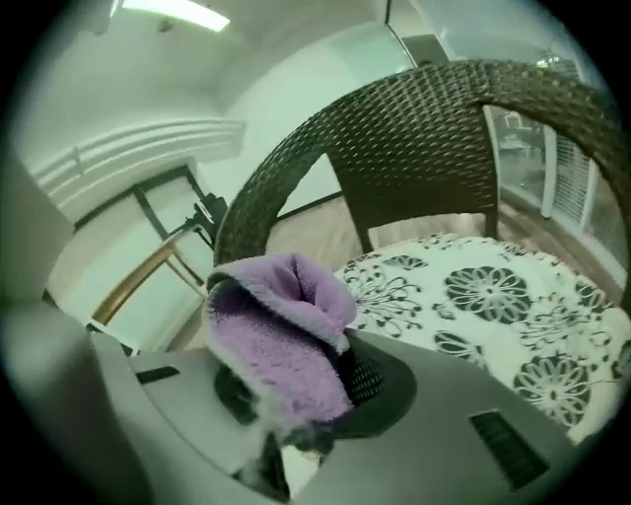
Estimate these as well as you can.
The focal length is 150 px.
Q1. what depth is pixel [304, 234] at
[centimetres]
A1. Approx. 162.9 cm.

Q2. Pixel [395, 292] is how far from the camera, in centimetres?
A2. Approx. 17.8 cm.

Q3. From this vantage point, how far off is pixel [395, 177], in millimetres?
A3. Approx. 212 mm.

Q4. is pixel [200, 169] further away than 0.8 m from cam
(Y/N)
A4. Y.

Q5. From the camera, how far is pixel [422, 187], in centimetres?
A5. Approx. 19.8 cm.

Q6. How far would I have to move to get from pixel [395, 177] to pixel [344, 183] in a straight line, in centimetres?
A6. Approx. 8.9 cm.

